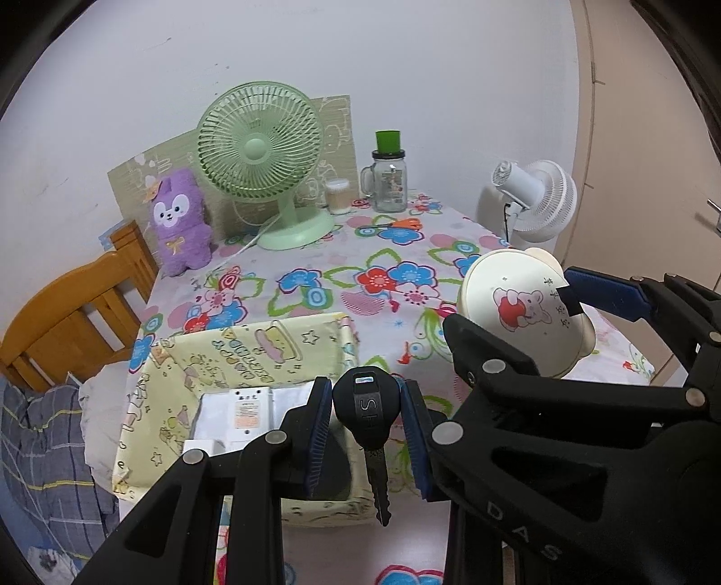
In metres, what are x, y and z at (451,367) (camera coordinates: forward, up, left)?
(0.289, -0.057, -0.096)

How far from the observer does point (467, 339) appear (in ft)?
0.319

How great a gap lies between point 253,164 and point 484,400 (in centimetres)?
43.4

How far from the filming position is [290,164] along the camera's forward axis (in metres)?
0.382

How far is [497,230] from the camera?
3.113 feet

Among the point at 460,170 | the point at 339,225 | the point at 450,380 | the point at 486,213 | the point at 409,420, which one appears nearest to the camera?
the point at 409,420

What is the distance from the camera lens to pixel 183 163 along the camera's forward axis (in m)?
0.445

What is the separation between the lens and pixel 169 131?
383 mm

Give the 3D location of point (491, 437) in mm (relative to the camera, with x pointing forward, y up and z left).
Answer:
(55, -28, -29)

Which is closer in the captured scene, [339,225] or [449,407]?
[449,407]

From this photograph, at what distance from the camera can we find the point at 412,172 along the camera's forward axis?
695 mm

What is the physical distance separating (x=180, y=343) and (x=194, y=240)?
0.356 m

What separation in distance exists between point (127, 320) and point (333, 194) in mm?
640

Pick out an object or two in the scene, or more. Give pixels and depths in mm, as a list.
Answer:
- pale yellow printed fabric box [252,355]: 236 mm
- black plastic-headed key [367,405]: 117 mm

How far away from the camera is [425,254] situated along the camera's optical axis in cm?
45.5

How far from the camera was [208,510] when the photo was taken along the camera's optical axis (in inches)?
2.09

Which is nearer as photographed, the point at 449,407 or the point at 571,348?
the point at 571,348

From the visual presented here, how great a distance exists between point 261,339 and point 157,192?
483 millimetres
